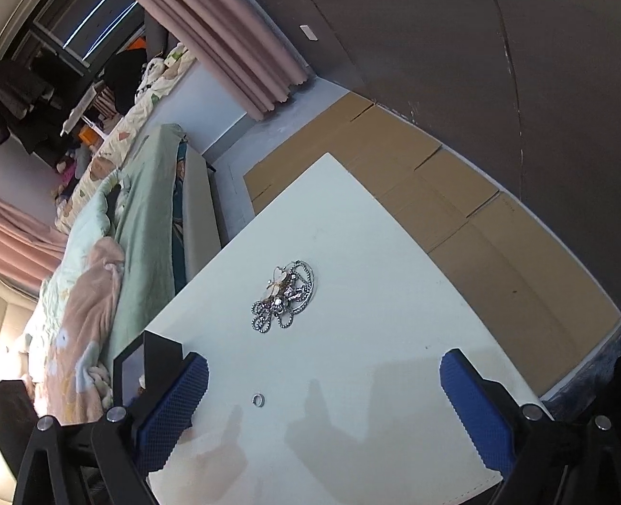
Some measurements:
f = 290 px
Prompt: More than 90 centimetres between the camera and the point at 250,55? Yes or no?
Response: Yes.

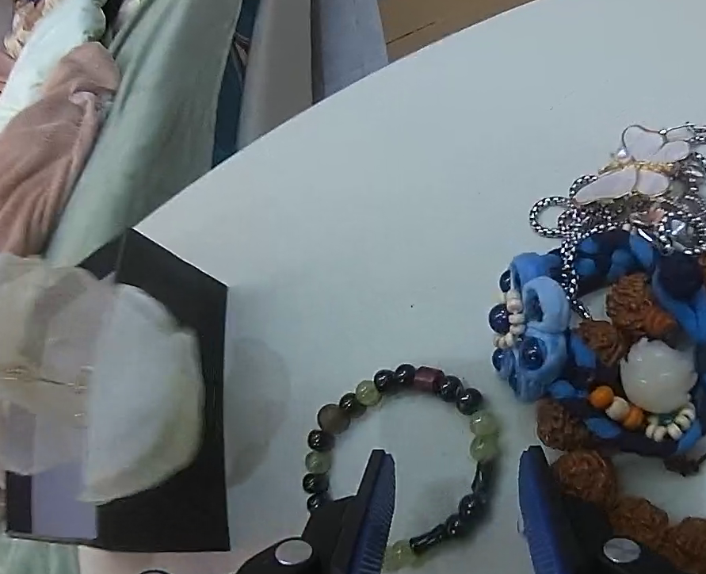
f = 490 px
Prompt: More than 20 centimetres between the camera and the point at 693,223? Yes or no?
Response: No.

